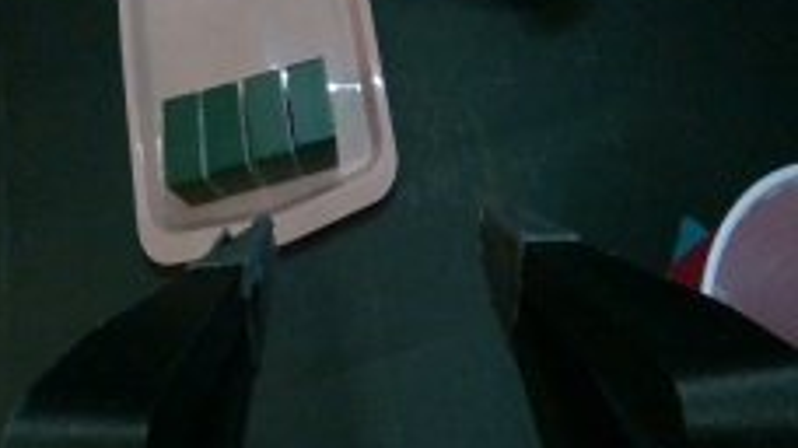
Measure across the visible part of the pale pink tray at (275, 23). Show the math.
Actual size ≈ 14.2 cm
Opposite edges: (124, 51), (368, 6)
Apparent size = √((368 - 124)² + (51 - 6)²) = 248 px
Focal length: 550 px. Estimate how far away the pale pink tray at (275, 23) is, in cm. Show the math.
Depth = focal length · actual size / apparent size = 550 · 14.2 / 248 = 31.5 cm
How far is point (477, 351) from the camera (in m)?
0.28
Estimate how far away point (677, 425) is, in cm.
7.1
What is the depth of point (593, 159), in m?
0.30
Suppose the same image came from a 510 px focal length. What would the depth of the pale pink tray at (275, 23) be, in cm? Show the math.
Depth = focal length · actual size / apparent size = 510 · 14.2 / 248 = 29.2 cm
